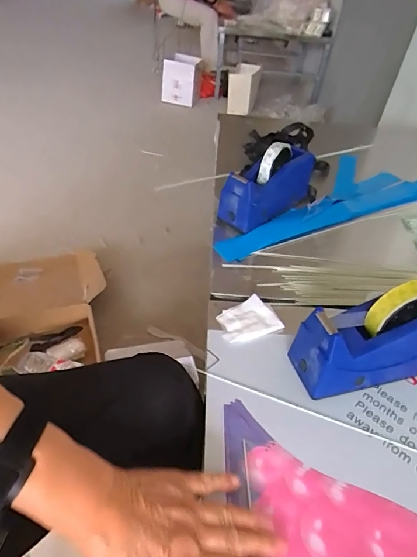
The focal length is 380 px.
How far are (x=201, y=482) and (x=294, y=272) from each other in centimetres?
35.5

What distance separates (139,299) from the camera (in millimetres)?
1393

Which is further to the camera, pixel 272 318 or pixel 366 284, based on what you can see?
pixel 366 284

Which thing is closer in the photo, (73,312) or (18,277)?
(73,312)

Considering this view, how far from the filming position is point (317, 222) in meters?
0.718

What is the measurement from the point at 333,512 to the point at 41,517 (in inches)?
10.00

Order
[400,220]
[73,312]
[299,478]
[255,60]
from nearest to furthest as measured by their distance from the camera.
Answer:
1. [299,478]
2. [400,220]
3. [73,312]
4. [255,60]

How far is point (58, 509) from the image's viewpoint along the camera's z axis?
10.45 inches

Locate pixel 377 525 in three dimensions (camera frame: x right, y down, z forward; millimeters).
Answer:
(155, 226, 346)

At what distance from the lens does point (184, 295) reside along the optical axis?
134.1 centimetres

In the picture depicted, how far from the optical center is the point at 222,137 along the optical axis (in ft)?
4.204

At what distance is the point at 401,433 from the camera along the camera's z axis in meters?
0.416

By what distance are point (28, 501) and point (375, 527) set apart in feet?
0.977

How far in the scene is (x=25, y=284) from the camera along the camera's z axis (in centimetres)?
115.3

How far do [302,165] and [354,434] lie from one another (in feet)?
1.594

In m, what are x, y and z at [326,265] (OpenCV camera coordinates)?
(0.195, -0.022, 0.622)

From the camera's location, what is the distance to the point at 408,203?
2.581 ft

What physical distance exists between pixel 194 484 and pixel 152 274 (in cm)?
113.0

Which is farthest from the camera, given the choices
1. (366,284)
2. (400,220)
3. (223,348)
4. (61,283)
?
(61,283)

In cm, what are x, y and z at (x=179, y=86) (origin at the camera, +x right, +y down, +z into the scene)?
(-19.0, -125.9, 248.3)

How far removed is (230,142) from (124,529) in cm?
119.0

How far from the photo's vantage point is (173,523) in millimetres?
302

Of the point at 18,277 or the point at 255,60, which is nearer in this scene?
the point at 18,277
